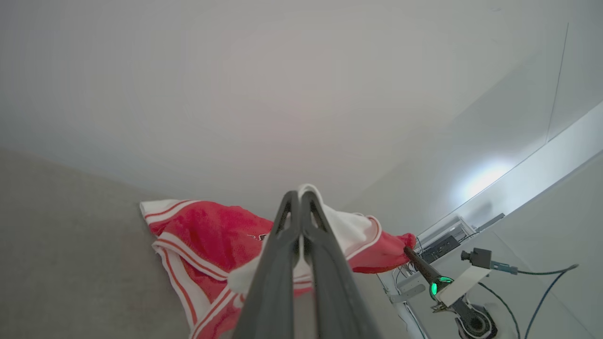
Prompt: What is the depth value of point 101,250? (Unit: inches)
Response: 10.3in

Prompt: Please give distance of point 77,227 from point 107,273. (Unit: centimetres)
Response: 6.9cm

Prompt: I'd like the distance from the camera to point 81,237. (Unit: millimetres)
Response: 258mm

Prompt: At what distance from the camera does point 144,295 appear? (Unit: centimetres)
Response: 25.7cm

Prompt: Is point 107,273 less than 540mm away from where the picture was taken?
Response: Yes

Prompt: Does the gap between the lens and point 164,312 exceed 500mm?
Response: No

